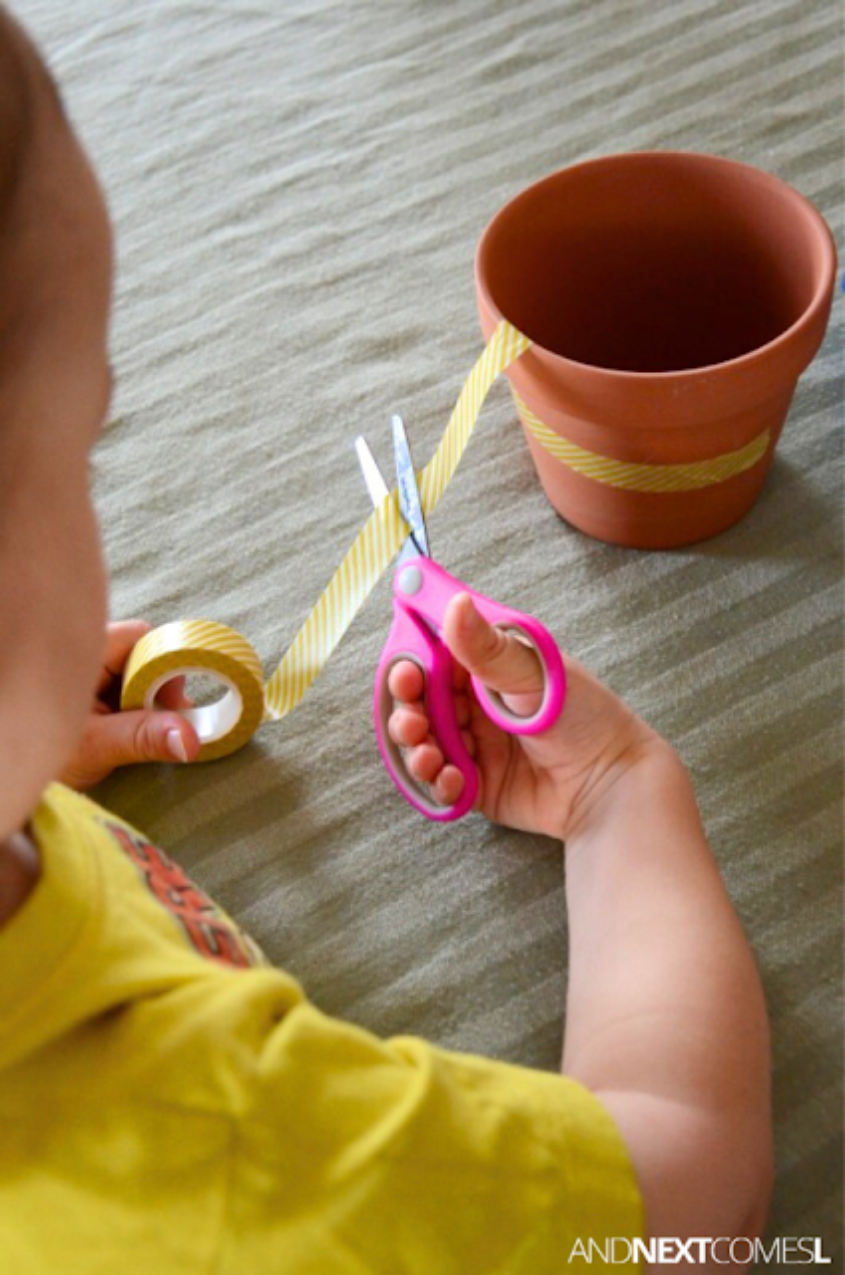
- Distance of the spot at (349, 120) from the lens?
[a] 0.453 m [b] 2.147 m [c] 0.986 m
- c
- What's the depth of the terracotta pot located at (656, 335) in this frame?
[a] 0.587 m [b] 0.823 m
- b
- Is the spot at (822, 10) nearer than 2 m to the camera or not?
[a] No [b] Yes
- b
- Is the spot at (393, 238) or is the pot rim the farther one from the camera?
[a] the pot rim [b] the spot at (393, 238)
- b
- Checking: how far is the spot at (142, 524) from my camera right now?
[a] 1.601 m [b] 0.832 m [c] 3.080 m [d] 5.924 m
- b
